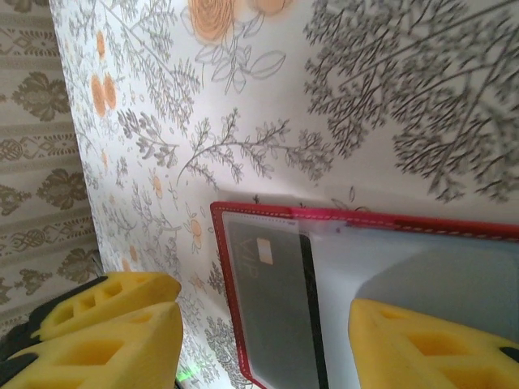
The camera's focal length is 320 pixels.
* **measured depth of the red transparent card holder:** 0.129m
